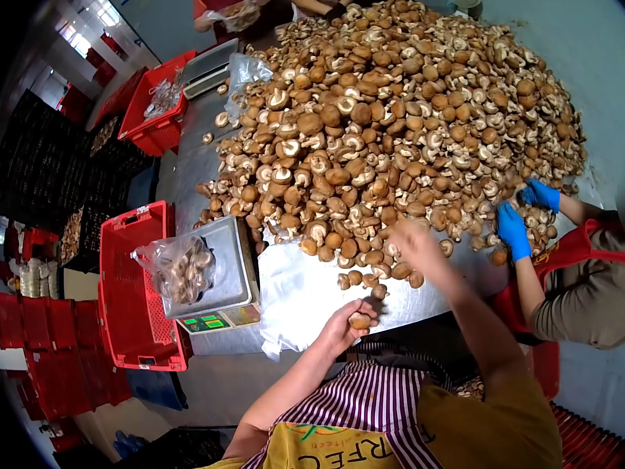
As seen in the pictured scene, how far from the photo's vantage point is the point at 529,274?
363 millimetres

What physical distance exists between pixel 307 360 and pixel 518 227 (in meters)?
0.571

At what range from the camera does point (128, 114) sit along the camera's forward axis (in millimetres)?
894

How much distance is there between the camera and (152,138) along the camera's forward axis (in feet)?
3.406

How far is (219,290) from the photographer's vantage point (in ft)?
2.038

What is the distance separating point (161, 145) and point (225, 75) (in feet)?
1.927

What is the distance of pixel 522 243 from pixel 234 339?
85.3cm

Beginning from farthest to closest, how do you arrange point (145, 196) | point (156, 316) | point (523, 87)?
1. point (145, 196)
2. point (156, 316)
3. point (523, 87)

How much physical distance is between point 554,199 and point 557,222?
319 mm

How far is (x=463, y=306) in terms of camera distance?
338mm

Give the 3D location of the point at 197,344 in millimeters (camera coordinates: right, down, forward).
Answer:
(-416, 386, 716)

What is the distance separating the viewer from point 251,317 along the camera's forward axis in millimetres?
646

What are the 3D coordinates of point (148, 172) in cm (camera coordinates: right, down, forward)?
(-154.8, -56.9, 181.4)

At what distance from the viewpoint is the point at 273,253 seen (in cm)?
63.3

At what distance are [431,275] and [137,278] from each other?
196.2 cm

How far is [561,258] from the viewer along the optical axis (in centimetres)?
34.8

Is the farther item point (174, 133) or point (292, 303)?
point (174, 133)

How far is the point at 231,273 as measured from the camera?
0.624 meters

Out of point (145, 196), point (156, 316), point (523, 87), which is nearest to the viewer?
point (523, 87)

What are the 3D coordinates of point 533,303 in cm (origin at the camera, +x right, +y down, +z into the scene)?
(46.5, 15.0, 33.1)

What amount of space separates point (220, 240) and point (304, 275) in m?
0.259
